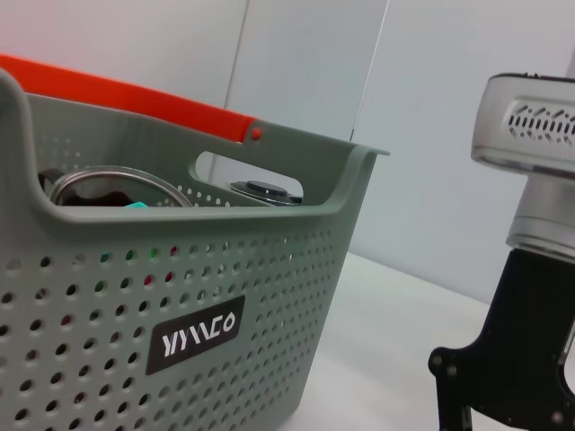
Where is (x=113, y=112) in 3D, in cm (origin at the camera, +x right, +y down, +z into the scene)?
(-14.1, -9.0, 46.3)

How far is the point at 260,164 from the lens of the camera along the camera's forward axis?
0.437 meters

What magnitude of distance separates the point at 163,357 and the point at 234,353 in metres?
0.052

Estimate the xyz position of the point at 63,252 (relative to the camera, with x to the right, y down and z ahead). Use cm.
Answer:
(-6.6, 1.0, 16.7)

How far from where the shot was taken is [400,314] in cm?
68.2

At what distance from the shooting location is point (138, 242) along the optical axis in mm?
189

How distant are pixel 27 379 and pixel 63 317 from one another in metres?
0.021

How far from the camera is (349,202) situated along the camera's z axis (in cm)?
32.9

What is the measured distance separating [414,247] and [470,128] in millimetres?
214

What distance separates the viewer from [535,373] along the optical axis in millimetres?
263

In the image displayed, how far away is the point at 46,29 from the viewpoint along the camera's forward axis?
42.8cm

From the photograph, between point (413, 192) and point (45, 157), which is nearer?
point (45, 157)

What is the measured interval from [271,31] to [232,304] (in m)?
0.511

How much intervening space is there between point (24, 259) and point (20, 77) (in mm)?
289

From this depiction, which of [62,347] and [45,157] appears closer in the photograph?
[62,347]

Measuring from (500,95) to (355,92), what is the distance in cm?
71.4

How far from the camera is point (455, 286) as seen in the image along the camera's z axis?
2.960ft

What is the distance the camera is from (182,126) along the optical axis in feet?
1.541

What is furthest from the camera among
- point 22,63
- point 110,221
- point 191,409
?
point 22,63

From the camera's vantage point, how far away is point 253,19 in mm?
642

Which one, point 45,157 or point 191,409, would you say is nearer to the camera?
point 191,409

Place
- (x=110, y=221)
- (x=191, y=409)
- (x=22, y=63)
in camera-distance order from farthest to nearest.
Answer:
(x=22, y=63) → (x=191, y=409) → (x=110, y=221)

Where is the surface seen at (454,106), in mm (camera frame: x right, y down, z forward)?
(281, -185, 901)
